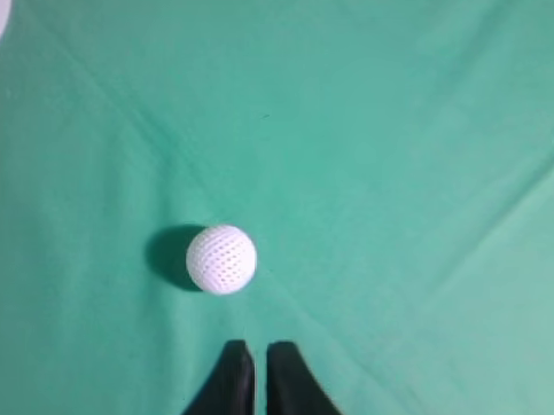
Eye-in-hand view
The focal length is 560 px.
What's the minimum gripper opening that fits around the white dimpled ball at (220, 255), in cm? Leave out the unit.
4.1
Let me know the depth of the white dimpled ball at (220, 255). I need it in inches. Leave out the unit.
12.8
